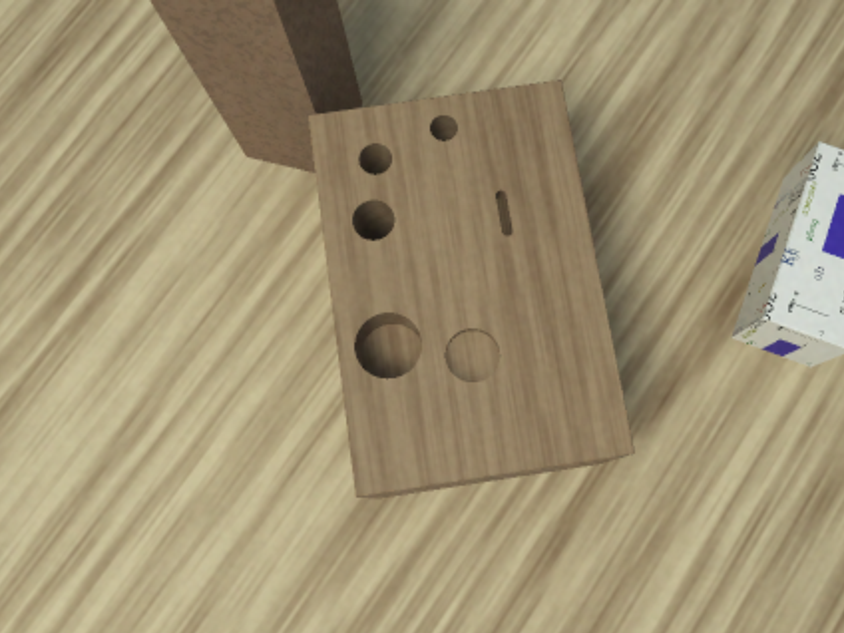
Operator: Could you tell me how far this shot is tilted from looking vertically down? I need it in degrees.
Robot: 15 deg
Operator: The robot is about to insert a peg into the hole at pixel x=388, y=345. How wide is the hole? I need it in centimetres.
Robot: 2.6 cm
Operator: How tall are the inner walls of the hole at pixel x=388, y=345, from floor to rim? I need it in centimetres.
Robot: 1.9 cm
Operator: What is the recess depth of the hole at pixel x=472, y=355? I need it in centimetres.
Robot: 0.4 cm
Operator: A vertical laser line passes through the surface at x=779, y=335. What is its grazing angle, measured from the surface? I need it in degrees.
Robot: 1 deg
